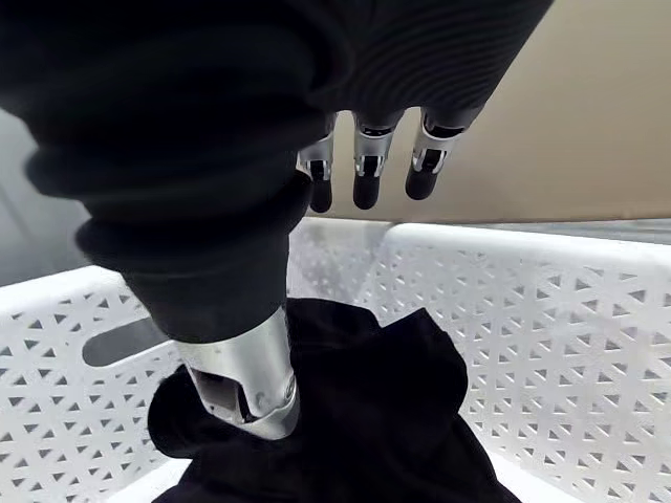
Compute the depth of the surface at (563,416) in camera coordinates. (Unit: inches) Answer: 7.3 inches
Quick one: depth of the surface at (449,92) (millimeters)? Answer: 58 millimeters
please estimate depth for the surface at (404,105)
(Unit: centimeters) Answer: 5.9 centimeters
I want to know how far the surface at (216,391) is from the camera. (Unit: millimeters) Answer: 65 millimeters
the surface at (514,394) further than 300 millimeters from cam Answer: nope
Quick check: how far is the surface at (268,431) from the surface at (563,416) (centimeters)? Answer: 19.5 centimeters
